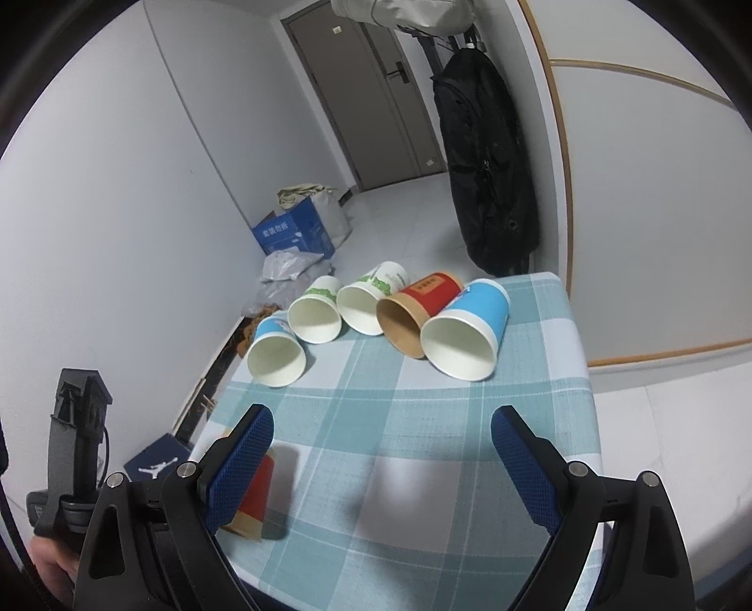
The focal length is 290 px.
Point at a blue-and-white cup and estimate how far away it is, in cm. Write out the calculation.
Position in the image: (460, 340)
Edges: (451, 376), (475, 280)
Apparent size = sqrt((475 - 451)**2 + (376 - 280)**2) = 99 px
Actual size ~ 9.4 cm
Depth = focal length * actual size / apparent size = 290 * 9.4 / 99 = 27.5 cm
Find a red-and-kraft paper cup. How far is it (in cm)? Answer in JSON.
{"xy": [421, 302], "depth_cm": 27.1}
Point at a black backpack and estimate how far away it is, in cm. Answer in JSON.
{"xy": [487, 155], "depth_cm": 40.1}
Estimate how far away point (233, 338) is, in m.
1.235
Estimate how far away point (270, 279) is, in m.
1.375
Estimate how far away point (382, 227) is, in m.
1.708
